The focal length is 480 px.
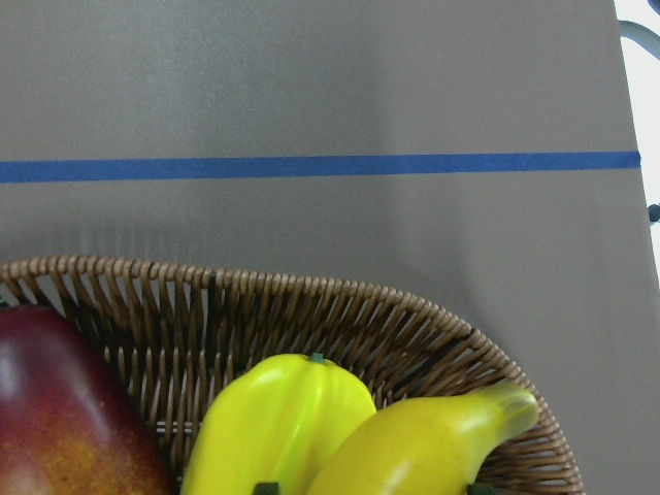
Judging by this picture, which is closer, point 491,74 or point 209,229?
point 209,229

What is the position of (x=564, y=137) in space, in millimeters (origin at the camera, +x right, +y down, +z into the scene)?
(131, -60, 265)

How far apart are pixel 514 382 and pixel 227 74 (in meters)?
0.195

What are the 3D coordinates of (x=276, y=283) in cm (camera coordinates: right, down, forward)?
(-2.1, 1.4, 18.5)

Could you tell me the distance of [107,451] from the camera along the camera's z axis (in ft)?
0.504

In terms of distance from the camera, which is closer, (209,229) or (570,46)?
(209,229)

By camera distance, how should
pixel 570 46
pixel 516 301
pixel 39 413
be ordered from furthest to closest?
1. pixel 570 46
2. pixel 516 301
3. pixel 39 413

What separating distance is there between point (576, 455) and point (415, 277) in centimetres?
12.4

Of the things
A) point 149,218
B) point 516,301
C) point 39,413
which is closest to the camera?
point 39,413

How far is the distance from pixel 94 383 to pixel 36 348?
22mm

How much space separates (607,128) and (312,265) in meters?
0.187

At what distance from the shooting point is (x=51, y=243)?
8.49 inches

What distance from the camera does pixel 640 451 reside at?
0.820 feet

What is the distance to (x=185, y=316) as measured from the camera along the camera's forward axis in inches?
7.59

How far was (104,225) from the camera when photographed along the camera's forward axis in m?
0.220

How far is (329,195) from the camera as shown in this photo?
239mm

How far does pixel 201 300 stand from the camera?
7.39 inches

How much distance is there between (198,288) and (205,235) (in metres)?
0.051

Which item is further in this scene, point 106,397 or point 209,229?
point 209,229

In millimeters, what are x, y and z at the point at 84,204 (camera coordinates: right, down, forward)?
(-114, -19, 220)

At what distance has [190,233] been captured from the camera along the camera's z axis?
22.6 cm

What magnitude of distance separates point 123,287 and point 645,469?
274 millimetres

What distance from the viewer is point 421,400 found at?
15.6 cm
